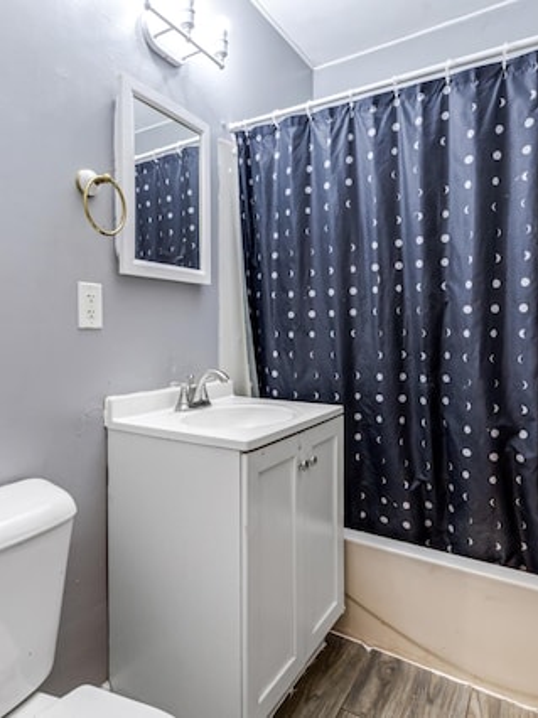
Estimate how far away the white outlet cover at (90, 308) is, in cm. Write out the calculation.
Opposite edges: (90, 281), (90, 330)
True span ≈ 13.2 cm
Apparent span = 330 - 281 = 49 px
Focal length ≈ 470 px
Depth = focal length · true span / apparent span = 470 · 13.2 / 49 = 126.6 cm
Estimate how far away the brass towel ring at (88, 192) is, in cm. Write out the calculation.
Opposite edges: (92, 170), (112, 237)
True span ≈ 19.0 cm
Apparent span = √((112 - 92)² + (237 - 170)²) = 70 px
Depth = focal length · true span / apparent span = 470 · 19.0 / 70 = 127.6 cm
